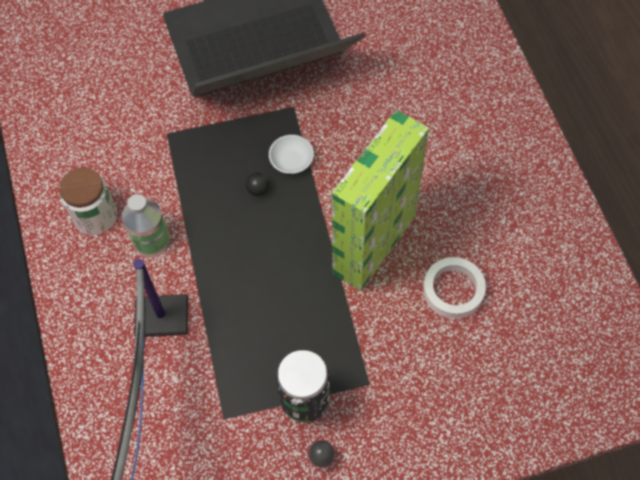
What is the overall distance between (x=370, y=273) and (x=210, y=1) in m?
0.68

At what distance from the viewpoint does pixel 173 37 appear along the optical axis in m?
1.91

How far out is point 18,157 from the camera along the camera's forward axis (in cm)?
181.1

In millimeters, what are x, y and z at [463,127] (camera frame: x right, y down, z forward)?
(271, -212, 1824)

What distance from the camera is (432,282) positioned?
1658 mm

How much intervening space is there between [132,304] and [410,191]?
0.52 m

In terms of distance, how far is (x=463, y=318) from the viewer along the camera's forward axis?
165.4 cm

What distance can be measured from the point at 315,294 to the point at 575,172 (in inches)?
21.03

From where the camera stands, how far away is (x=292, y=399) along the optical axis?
147.4 cm

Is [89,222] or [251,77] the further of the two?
[251,77]

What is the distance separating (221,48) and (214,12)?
92 millimetres

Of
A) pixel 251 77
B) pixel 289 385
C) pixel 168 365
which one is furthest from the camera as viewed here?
pixel 251 77

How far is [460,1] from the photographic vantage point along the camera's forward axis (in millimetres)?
1957

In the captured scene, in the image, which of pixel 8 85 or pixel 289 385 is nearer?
pixel 289 385

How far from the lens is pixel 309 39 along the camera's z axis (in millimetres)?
1905

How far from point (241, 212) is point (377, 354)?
36.2 centimetres

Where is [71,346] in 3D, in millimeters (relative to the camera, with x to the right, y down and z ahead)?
(-422, 181, 1643)

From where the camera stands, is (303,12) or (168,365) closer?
(168,365)

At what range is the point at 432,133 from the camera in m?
1.82

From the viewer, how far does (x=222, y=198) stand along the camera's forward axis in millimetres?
1765

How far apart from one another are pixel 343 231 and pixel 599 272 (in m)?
0.49

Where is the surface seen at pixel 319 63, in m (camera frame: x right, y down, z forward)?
(-0.001, -0.346, 1.895)

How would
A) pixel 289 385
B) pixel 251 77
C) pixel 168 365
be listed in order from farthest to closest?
pixel 251 77, pixel 168 365, pixel 289 385
